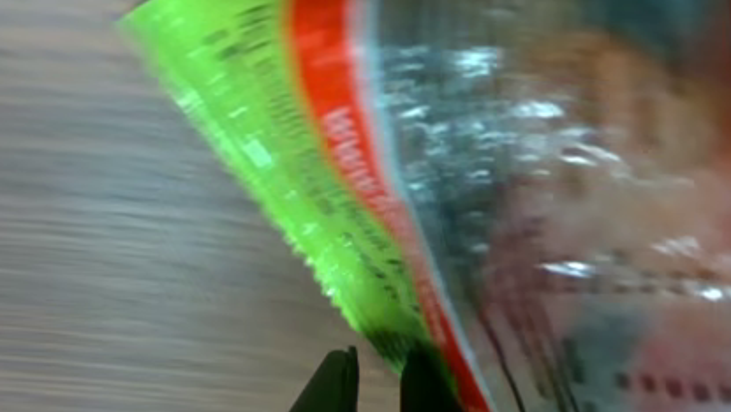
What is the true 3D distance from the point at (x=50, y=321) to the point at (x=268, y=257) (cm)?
4.6 centimeters
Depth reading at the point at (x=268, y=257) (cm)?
9.5 centimeters
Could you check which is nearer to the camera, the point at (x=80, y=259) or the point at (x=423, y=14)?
the point at (x=423, y=14)
